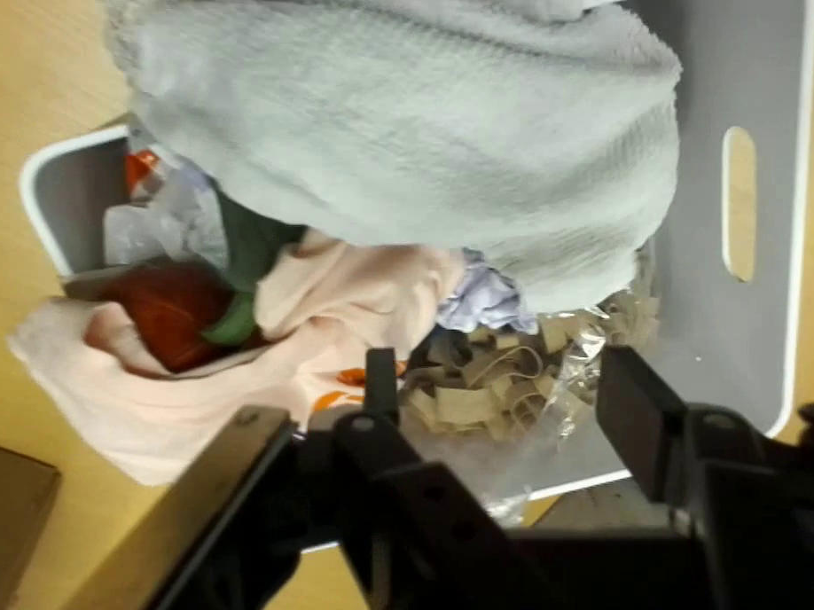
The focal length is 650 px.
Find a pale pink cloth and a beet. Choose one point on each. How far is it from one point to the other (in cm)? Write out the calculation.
Pale pink cloth: at (215, 404), depth ≈ 28.8 cm
Beet: at (176, 311), depth ≈ 29.3 cm
Difference in the image plane ≈ 4.5 cm
Depth difference = 29.3 - 28.8 = 0.5 cm
Total distance = √(difference in the image plane² + depth difference²) = √(4.5² + 0.5²) = 4.5 cm
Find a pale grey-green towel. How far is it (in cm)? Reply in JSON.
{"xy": [410, 125], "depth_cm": 25.3}
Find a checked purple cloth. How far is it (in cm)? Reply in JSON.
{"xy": [487, 301], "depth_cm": 37.1}
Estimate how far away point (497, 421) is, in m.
0.424
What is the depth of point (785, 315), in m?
0.392
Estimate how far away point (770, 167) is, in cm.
36.0
